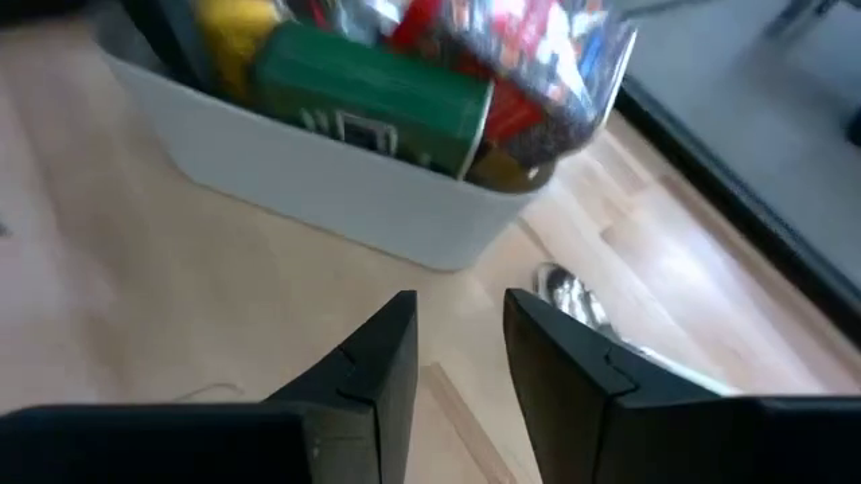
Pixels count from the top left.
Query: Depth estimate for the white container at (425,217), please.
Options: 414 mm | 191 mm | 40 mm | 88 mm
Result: 191 mm
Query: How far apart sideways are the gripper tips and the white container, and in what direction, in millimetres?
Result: 12 mm to the left
